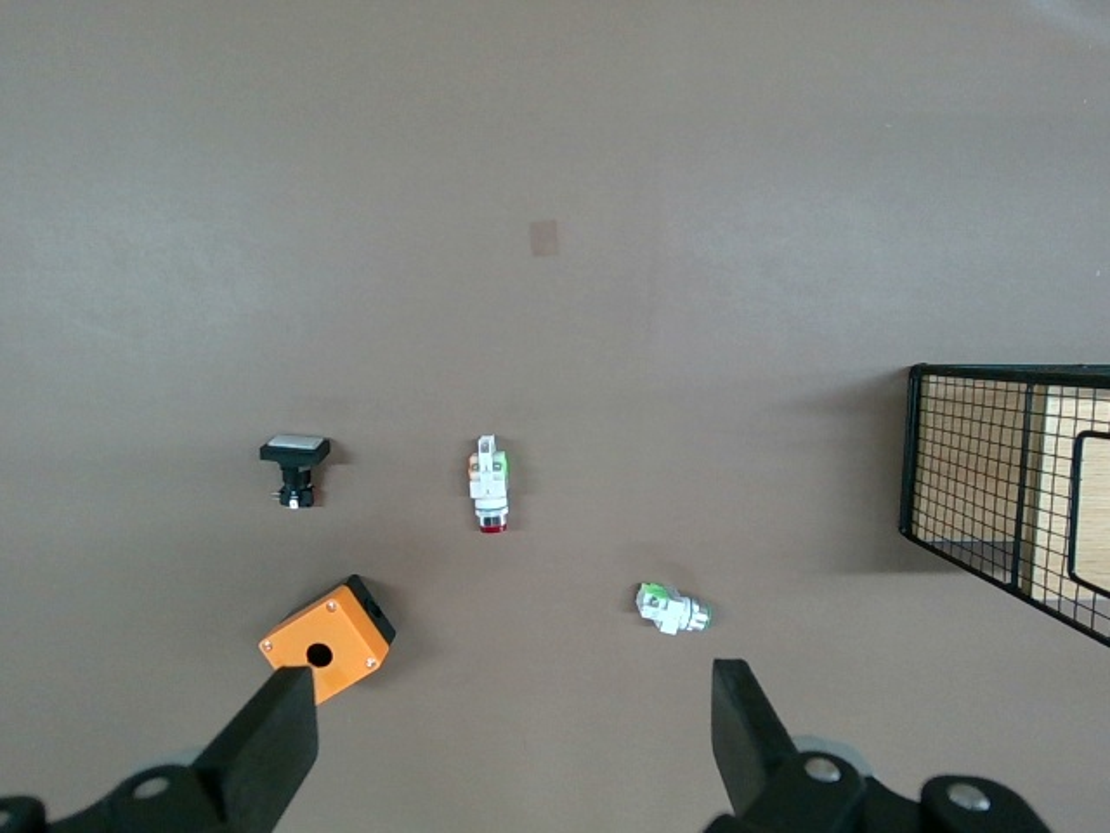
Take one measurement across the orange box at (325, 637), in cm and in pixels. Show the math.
Real size ≈ 7.3 cm
Edge pixels: (306, 608), (355, 681)
Size in the image = √((355 − 306)² + (681 − 608)²) = 88 px
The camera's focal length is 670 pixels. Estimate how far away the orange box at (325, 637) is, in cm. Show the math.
Distance from the camera = focal length × real size ÷ size in the image = 670 × 7.3 ÷ 88 = 55.6 cm
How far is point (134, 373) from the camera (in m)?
0.588
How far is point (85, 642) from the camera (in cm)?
61.7
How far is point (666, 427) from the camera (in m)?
0.602
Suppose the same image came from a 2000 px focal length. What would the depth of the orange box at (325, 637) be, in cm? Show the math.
Distance from the camera = focal length × real size ÷ size in the image = 2000 × 7.3 ÷ 88 = 165.9 cm
